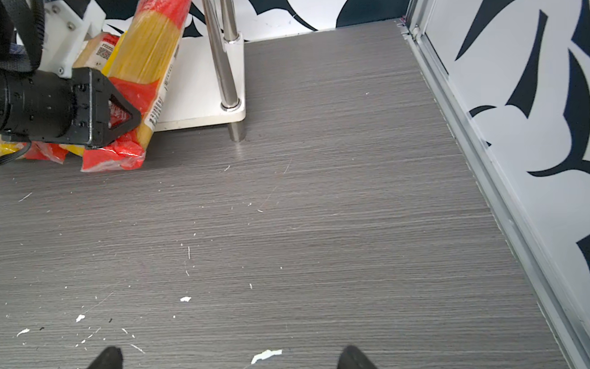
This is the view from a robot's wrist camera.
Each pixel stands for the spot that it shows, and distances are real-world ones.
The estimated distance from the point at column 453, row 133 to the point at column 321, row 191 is 8.6 inches.
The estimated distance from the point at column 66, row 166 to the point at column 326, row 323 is 18.1 inches.
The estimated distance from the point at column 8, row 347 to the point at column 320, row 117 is 20.4 inches.
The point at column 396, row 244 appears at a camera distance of 15.5 inches.
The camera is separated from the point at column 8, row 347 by 11.8 inches.
